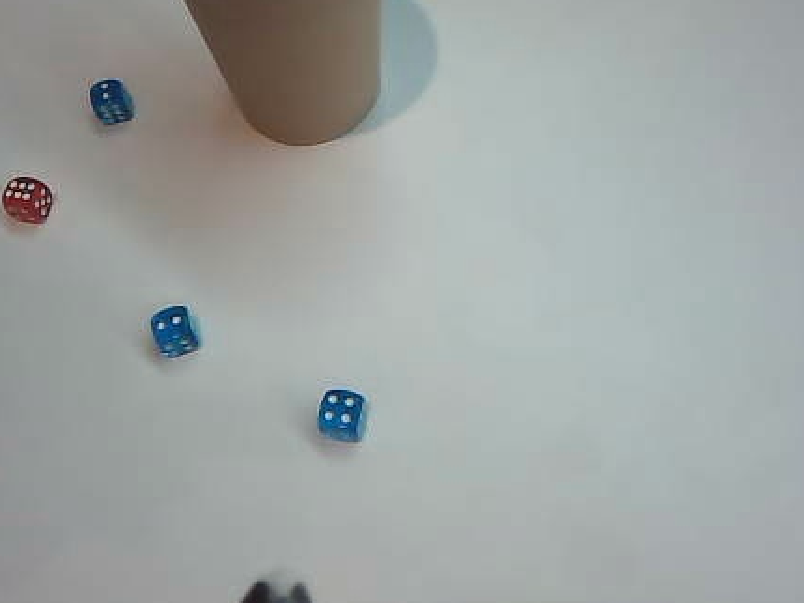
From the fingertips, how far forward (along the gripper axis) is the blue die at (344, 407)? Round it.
Approximately 12cm.
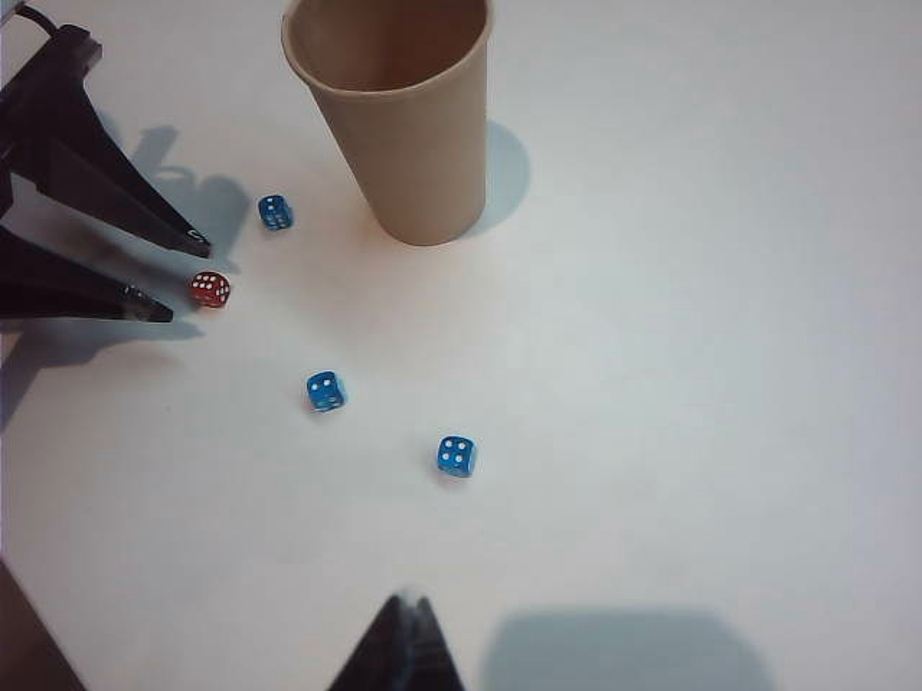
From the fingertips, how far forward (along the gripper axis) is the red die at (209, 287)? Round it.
Approximately 19cm.
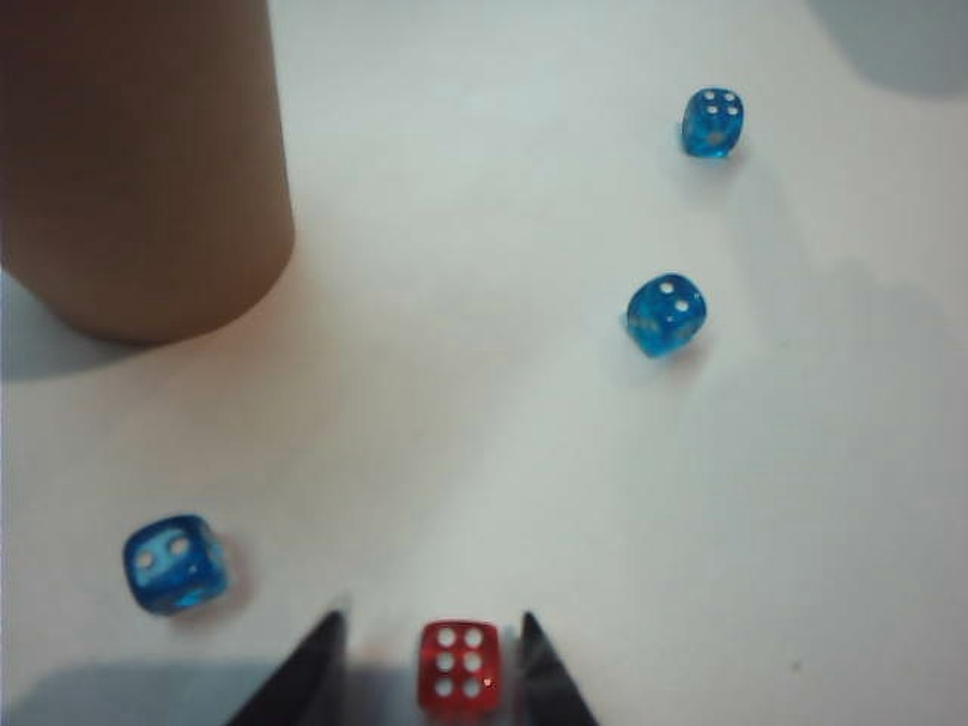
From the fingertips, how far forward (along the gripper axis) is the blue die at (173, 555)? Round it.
Approximately 1cm.
